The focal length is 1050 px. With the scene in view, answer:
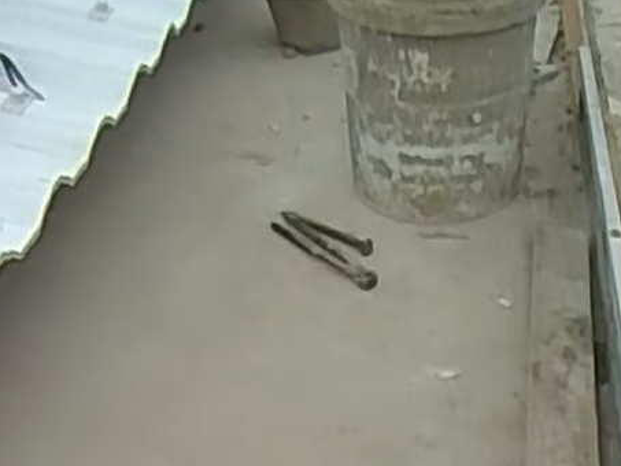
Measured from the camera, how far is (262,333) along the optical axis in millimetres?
1409

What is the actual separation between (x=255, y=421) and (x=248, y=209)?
46.4cm

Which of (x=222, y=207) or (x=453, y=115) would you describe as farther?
(x=222, y=207)

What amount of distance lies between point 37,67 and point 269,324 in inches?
18.21

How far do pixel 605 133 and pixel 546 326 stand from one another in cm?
27.5

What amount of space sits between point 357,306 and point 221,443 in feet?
0.898

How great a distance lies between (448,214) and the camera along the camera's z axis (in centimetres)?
149.9

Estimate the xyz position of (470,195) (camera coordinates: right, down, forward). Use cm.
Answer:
(22.8, -5.3, 148.4)

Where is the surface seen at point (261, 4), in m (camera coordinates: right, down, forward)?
(-0.096, -0.445, 2.047)

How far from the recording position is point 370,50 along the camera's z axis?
140.4 centimetres

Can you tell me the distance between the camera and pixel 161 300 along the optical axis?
5.008ft

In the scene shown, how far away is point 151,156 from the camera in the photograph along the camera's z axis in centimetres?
183.0

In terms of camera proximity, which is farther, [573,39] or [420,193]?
[573,39]

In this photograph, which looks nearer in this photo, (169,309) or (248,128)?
(169,309)

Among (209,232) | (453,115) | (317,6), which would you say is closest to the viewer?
(453,115)

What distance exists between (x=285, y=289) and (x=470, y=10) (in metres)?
0.455

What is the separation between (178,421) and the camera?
1.277 meters

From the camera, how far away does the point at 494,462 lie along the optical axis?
3.693 feet

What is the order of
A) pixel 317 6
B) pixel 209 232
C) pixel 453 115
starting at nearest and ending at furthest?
pixel 453 115, pixel 209 232, pixel 317 6

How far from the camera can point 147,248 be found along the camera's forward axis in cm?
163.8

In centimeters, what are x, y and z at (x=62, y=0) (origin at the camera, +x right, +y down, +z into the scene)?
(-37.5, -35.3, 162.0)

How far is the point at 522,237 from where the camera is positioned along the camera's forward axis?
1.449m

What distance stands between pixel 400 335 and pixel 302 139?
513mm
